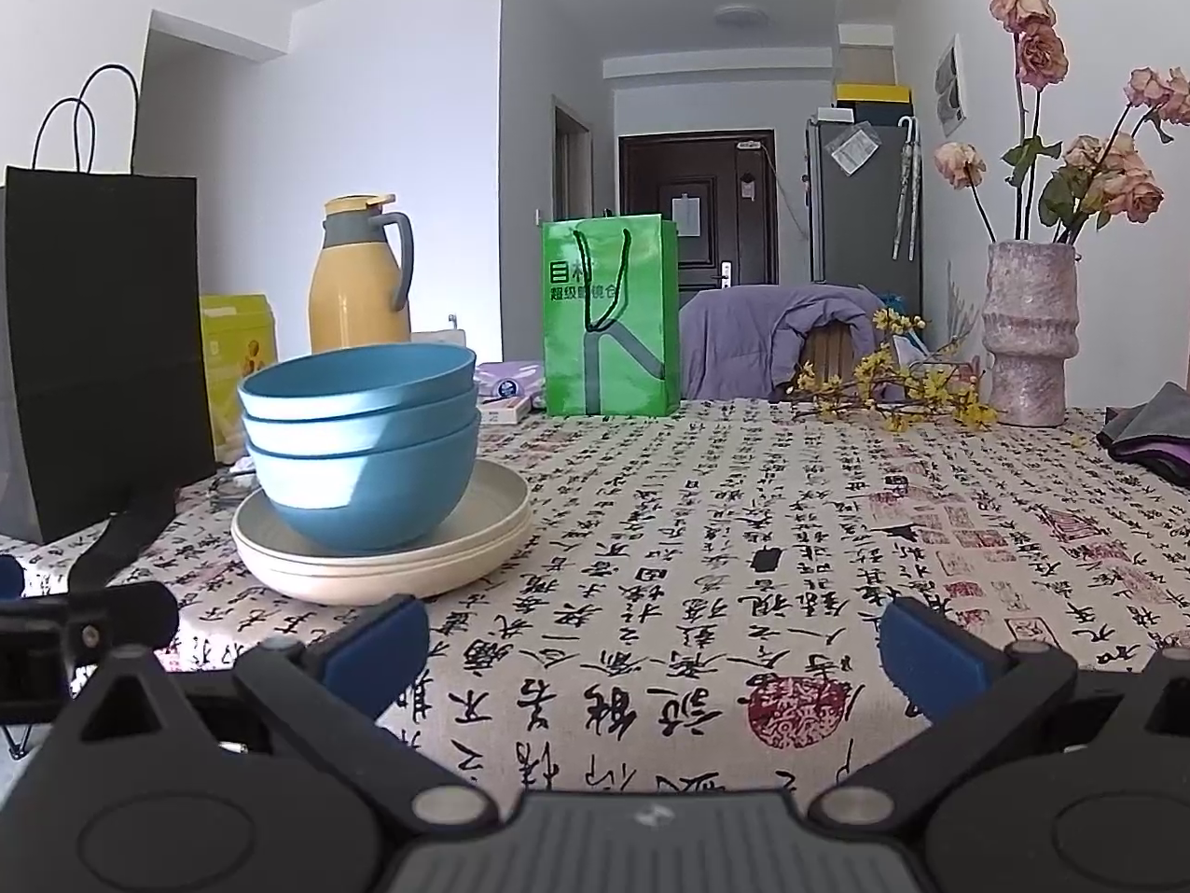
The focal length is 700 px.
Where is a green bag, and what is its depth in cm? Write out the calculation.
Location: (610, 301)
Opposite edges: (543, 318), (676, 314)
Size in the image = √((676 − 543)² + (318 − 314)²) = 133 px
True size ≈ 18.0 cm
Depth = focal length × true size ÷ size in the image = 700 × 18.0 ÷ 133 = 94.7 cm
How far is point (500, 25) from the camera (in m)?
2.859
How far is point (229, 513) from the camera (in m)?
0.514
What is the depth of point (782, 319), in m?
1.534
